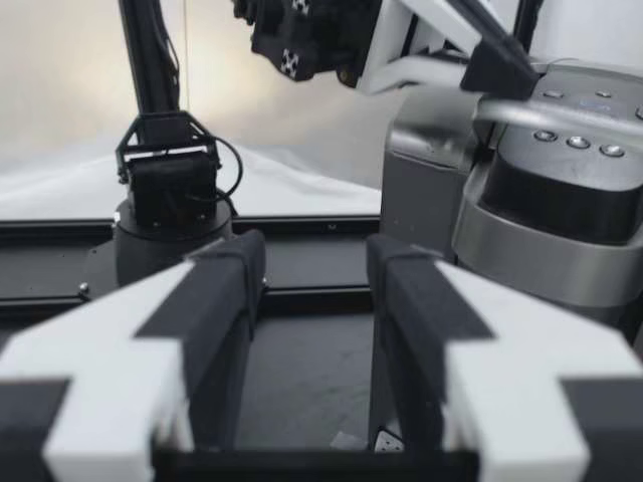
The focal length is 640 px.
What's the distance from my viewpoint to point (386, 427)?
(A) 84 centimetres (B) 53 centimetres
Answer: (B) 53 centimetres
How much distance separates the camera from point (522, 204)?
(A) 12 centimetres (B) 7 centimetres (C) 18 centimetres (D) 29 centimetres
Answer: (D) 29 centimetres
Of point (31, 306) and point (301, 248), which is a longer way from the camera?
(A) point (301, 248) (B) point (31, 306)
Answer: (A) point (301, 248)
